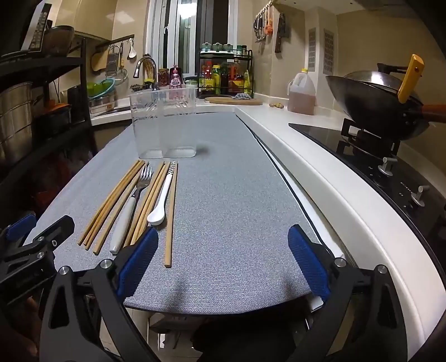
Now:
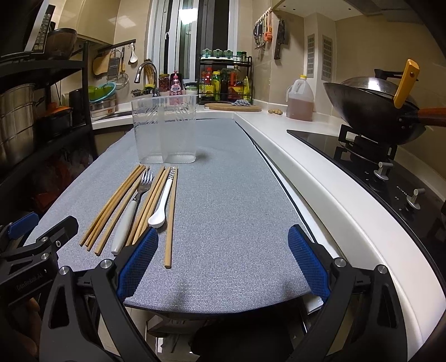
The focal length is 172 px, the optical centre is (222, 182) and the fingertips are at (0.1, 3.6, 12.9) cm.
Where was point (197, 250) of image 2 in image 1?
[198, 248]
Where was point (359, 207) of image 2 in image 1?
[364, 202]
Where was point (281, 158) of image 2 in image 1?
[283, 151]
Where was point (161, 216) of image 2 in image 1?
[161, 213]
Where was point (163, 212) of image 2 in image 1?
[163, 209]
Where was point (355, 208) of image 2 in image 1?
[360, 203]
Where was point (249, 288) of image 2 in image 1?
[251, 288]
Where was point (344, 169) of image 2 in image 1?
[347, 163]
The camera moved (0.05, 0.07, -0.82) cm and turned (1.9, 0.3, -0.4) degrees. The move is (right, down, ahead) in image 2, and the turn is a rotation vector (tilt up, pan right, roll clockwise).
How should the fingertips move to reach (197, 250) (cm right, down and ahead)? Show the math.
In image 1: (198, 248)
Lens distortion: small
Without the rotation = (198, 248) rotated by (-1.9, -0.3, 0.4) degrees = (196, 255)
Parallax in y = 255 - 250 = 5 px, too small to triangulate
Depth by eye ~ 18.5 cm
Right of the camera ~ -2.9 cm
Down from the camera ~ 7.9 cm
From the fingertips = (right, down, depth) - fingertips = (-2.9, 7.9, 18.5) - (0.1, 3.6, 12.9) = (-3.0, 4.3, 5.6) cm
Would closing now pinch that exact spot? no
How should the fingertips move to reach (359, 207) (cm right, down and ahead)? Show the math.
In image 1: (364, 202)
Lens distortion: too large to triangulate
Depth by eye ~ 16.7 cm
Right of the camera ~ 17.7 cm
Down from the camera ~ 3.2 cm
From the fingertips = (right, down, depth) - fingertips = (17.7, 3.2, 16.7) - (0.1, 3.6, 12.9) = (17.6, -0.4, 3.8) cm
Would closing now pinch that exact spot? no
